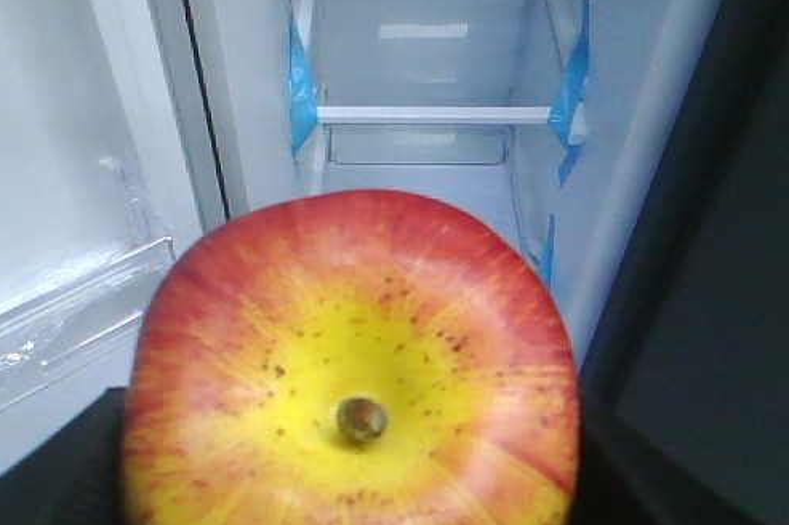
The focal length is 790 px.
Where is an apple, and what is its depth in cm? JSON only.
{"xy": [352, 420], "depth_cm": 9.4}
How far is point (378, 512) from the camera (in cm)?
9.0
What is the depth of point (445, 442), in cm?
9.1
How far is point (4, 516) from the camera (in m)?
0.081
